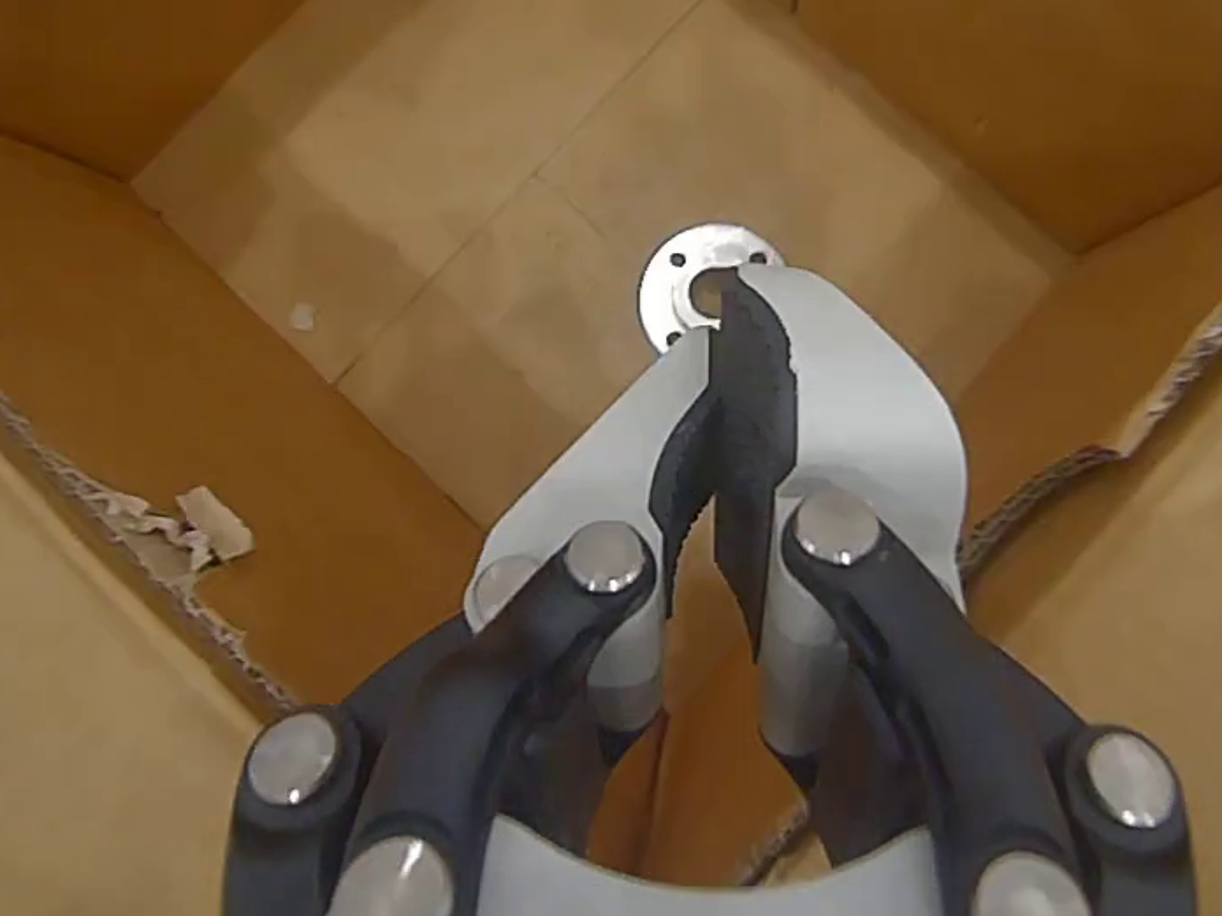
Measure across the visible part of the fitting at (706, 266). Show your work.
True size ≈ 5.2 cm
Edge pixels: (644, 327), (746, 228)
Size in pixels = √((746 - 644)² + (327 - 228)²) = 142 px
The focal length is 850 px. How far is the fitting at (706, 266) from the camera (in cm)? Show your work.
Depth = focal length × true size / size in pixels = 850 × 5.2 / 142 = 31.1 cm
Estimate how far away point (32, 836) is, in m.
0.140
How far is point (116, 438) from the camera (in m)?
0.179
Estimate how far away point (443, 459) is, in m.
0.311
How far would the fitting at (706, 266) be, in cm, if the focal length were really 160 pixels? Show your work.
Depth = focal length × true size / size in pixels = 160 × 5.2 / 142 = 5.9 cm
